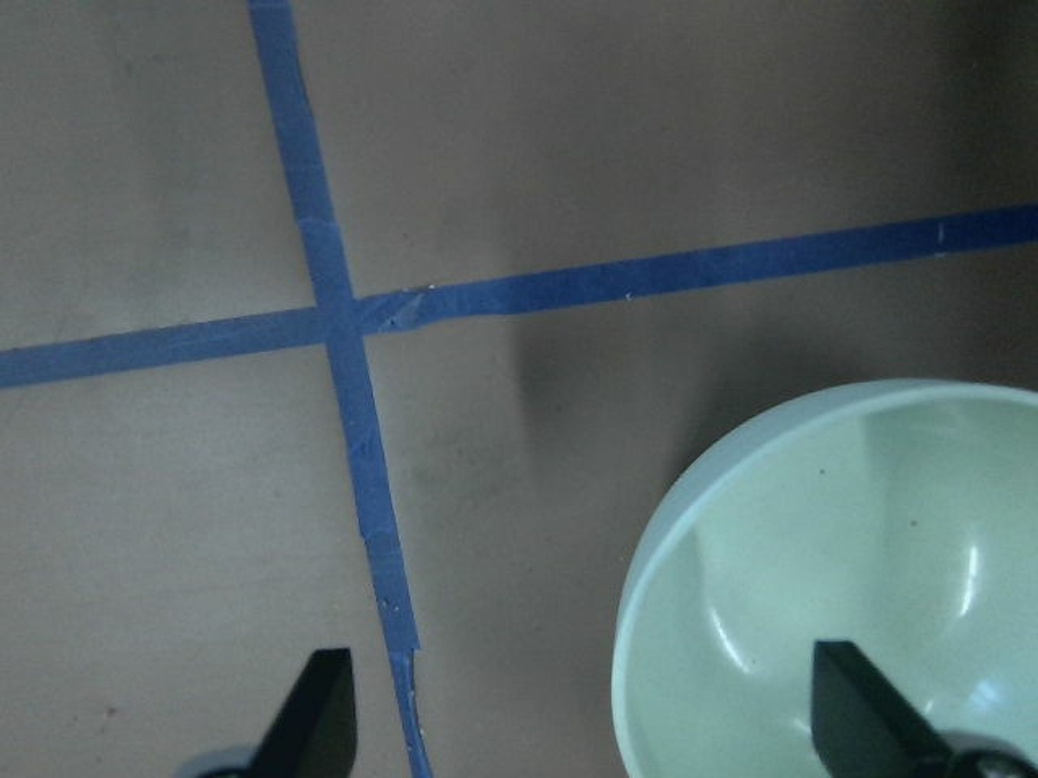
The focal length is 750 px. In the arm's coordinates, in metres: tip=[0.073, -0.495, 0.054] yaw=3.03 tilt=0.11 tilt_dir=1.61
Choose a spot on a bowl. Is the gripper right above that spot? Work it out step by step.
Bowl: at (813, 569)
Where the gripper would land: (560, 546)
Gap right in the picture ≈ 0.072 m
Gap up in the picture ≈ -0.008 m
Picture right, in the arm's axes = (cos(yaw), sin(yaw)) = (cos(3.03), sin(3.03)) = (-0.994, 0.111)
Picture up, in the arm's axes = (-sin(yaw), cos(yaw)) = (-0.111, -0.994)
Move = gap right × picture right + gap up × picture up = 0.072 × (-0.994, 0.111) + (-0.008) × (-0.111, -0.994) = (-0.071, 0.016) m
Target = tip + move = (0.073, -0.495) + (-0.071, 0.016) = (0.002, -0.479) m
Length of the move = √((-0.071)² + 0.016²) = 0.073 m
Lined up (within 0.02 m)? 0.073 ≥ 0.02, so no
